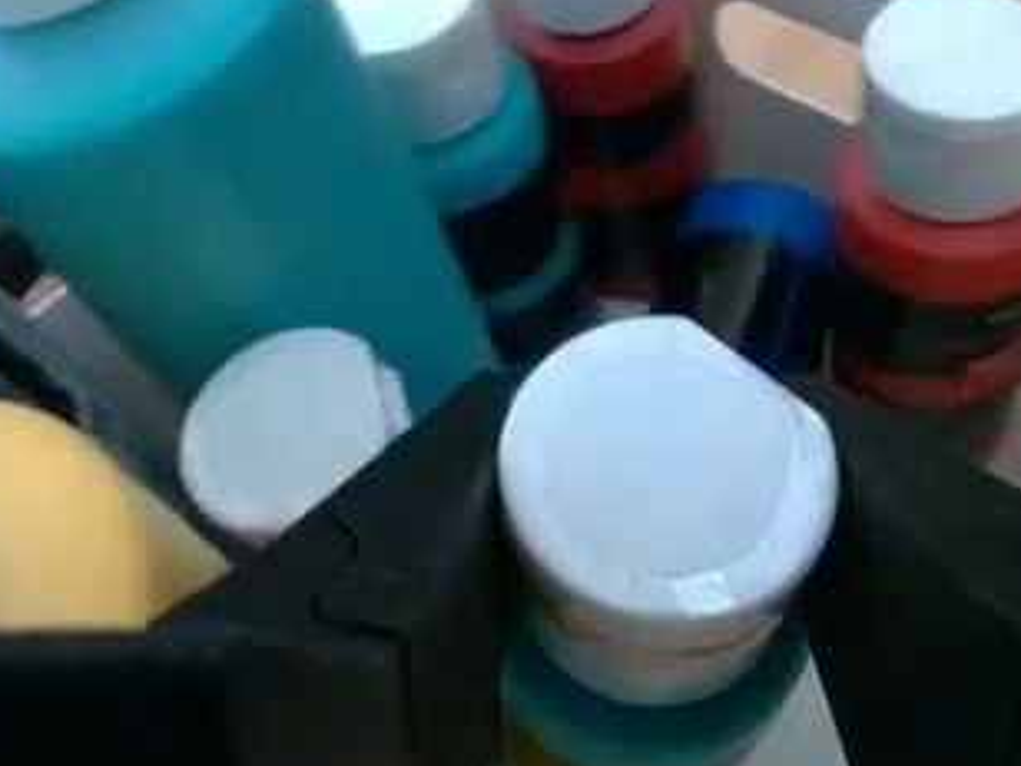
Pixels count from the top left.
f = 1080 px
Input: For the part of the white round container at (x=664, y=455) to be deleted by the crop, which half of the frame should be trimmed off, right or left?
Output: right
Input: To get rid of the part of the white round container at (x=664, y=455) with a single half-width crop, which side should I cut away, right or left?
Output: right
